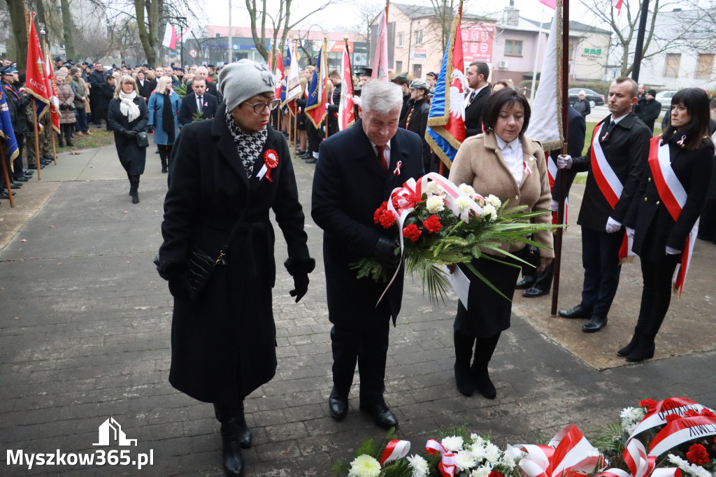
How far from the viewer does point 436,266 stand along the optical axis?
10.5 feet

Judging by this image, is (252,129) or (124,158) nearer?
(252,129)

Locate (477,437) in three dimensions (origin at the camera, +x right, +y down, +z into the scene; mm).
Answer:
(503, 839, 2471)

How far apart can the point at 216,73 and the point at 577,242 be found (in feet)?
64.2

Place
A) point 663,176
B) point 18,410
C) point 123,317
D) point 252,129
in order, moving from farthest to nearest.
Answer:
point 123,317, point 663,176, point 18,410, point 252,129

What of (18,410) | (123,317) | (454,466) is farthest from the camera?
(123,317)

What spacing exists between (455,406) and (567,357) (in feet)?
4.15

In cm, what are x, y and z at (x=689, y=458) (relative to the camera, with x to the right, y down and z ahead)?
(125, 83, 221)

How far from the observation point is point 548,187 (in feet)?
12.8

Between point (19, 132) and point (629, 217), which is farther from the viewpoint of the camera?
point (19, 132)

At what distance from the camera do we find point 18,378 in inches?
157

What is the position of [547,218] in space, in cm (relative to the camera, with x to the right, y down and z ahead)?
(124, -13, 384)

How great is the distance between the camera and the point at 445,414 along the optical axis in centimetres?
376

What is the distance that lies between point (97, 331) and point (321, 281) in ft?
7.36

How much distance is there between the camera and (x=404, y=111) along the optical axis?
995cm

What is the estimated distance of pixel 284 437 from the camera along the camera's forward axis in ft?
11.3

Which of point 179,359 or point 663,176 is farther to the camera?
point 663,176

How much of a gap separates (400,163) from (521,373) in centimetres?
200

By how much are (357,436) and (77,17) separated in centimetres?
4244

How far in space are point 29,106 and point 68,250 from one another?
578 cm

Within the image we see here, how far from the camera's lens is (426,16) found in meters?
39.3

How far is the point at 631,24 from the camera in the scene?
971 inches

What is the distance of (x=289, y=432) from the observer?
3.50 m
